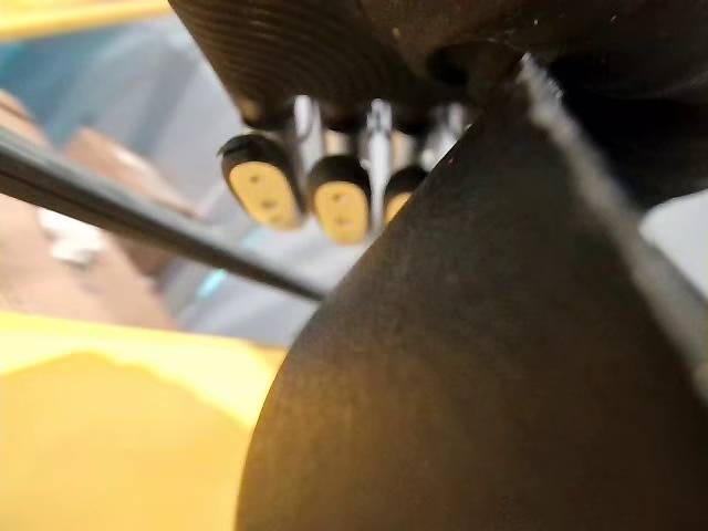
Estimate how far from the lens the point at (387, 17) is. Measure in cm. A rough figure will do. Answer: Close to 6 cm.
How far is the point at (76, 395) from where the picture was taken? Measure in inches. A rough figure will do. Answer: Roughly 4 in.
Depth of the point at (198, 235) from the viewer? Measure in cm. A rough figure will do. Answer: Estimated at 18 cm.
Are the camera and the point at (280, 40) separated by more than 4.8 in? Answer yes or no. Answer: no
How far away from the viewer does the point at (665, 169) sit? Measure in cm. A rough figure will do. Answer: Depth: 6 cm.
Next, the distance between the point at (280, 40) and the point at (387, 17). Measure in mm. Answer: Straight line: 21 mm.
